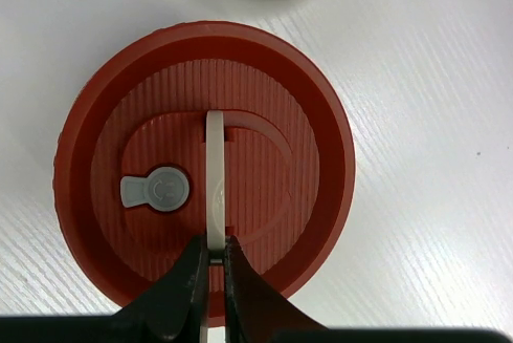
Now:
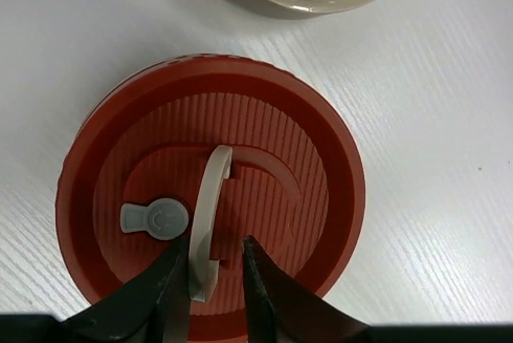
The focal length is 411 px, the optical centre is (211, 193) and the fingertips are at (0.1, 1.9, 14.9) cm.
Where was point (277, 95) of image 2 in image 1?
[267, 59]
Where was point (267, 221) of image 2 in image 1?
[265, 182]
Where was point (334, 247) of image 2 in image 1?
[329, 212]
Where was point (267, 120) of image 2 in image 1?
[257, 84]
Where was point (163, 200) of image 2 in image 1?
[162, 169]
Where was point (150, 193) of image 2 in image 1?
[148, 163]
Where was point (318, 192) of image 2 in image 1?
[309, 152]
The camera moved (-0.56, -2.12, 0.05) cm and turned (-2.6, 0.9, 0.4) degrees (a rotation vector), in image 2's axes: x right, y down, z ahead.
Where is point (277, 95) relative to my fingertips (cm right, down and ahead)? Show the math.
In image 1: (267, 59)
Lens distortion: small
Without the rotation = (267, 59) rotated by (2.6, -0.9, -0.4) degrees = (260, 38)
Disparity in y = 38 − 95 = -57 px
Pixels from centre = 38 − 193 = -155 px
Depth = (focal length × move down − pixels from centre × move ahead) ÷ disparity = (411 × (-2.12) − (-155) × 0.05) ÷ (-57) = (-871.32 − (-7.75)) ÷ (-57) = -863.57 ÷ (-57) = 15.2 cm
Right of the camera = (x − centre x) × depth ÷ focal length = (277 − 211) × 15.2 ÷ 411 = 2.4 cm
Down from the camera = (y − centre y) × depth ÷ focal length = (95 − 193) × 15.2 ÷ 411 = -3.6 cm
Offset = (right, down, depth) − fingertips = (2.4, -3.6, 15.2) − (0.1, 1.9, 14.9) = (2.3, -5.5, 0.3) cm
Would closing now pinch that exact spot? no
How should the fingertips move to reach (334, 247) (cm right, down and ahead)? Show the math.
In image 1: (329, 212)
Lens distortion: small
Without the rotation = (329, 212) rotated by (2.6, -0.9, -0.4) degrees = (322, 192)
Disparity in y = 192 − 247 = -55 px
Pixels from centre = 192 − 193 = -1 px
Depth = (focal length × move down − pixels from centre × move ahead) ÷ disparity = (411 × (-2.12) − (-1) × 0.05) ÷ (-55) = (-871.32 − (-0.05)) ÷ (-55) = -871.27 ÷ (-55) = 15.8 cm
Right of the camera = (x − centre x) × depth ÷ focal length = (334 − 211) × 15.8 ÷ 411 = 4.7 cm
Down from the camera = (y − centre y) × depth ÷ focal length = (247 − 193) × 15.8 ÷ 411 = 2.1 cm
Offset = (right, down, depth) − fingertips = (4.7, 2.1, 15.8) − (0.1, 1.9, 14.9) = (4.6, 0.2, 0.9) cm
Would closing now pinch that exact spot? maybe
